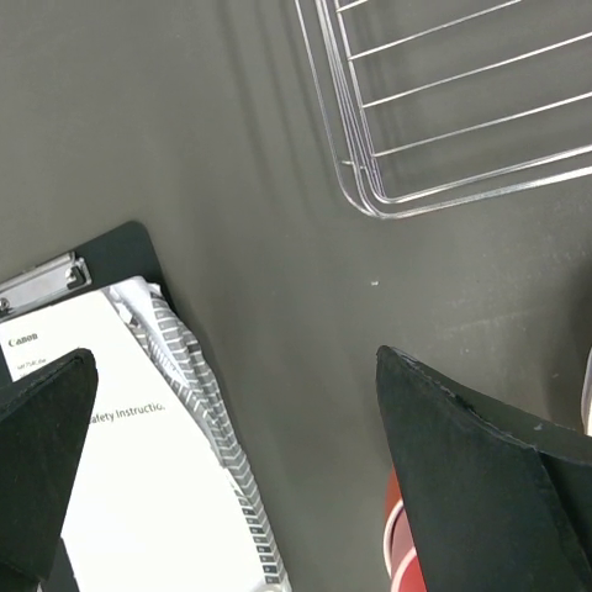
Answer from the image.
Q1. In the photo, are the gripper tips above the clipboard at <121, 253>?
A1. No.

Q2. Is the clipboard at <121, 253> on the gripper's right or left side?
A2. Left.

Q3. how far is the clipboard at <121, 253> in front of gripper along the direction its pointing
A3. Approximately 179 millimetres.

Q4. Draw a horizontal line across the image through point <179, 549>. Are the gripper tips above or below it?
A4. Above.

